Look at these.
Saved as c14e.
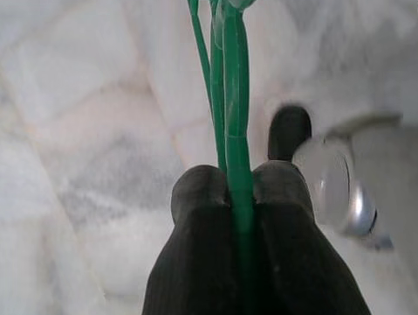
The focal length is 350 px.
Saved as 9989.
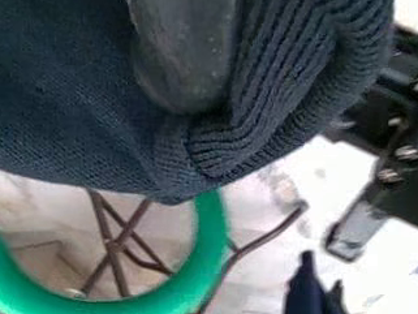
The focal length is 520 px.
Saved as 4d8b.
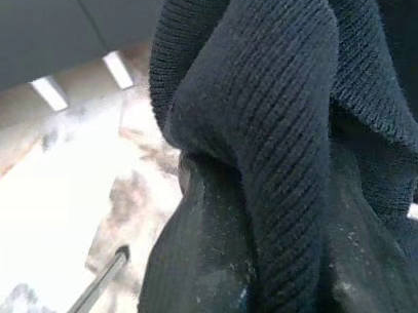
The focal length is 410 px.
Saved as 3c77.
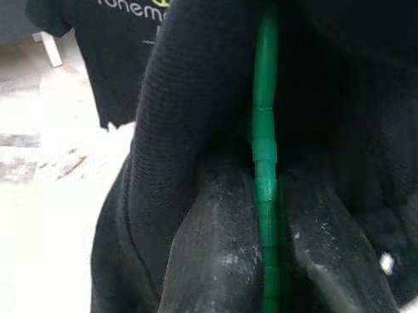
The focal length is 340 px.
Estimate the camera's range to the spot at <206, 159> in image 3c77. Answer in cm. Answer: Around 8.3 centimetres
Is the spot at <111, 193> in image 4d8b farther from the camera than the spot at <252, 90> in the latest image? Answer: Yep
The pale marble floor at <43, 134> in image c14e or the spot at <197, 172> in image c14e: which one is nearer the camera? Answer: The spot at <197, 172> in image c14e
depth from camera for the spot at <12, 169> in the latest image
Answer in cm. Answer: Around 100.2 centimetres
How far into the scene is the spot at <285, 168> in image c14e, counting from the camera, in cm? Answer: Around 9.1 centimetres
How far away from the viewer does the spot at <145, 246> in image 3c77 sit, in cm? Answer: Around 11.7 centimetres
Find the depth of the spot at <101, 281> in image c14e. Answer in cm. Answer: Around 65.1 centimetres
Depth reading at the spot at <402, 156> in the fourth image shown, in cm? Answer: Around 8.4 centimetres
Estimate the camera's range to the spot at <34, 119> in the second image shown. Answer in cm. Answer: Around 10.2 centimetres
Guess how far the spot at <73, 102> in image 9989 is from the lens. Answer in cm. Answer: Around 10.2 centimetres
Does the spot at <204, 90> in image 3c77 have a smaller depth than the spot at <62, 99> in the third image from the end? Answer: Yep
